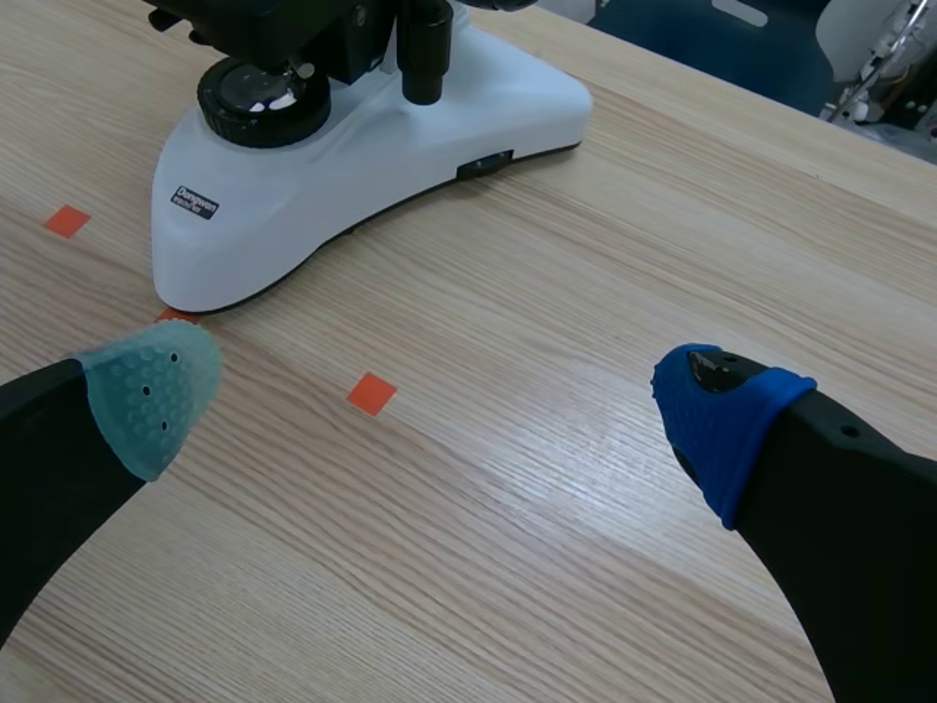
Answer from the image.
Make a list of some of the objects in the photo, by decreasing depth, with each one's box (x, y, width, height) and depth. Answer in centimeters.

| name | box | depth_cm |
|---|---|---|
| dark blue chair | [590, 0, 243, 116] | 83.4 |
| orange square sticker | [45, 205, 46, 34] | 33.5 |
| orange square sticker | [347, 373, 50, 43] | 30.1 |
| white microscope | [146, 0, 445, 313] | 28.3 |

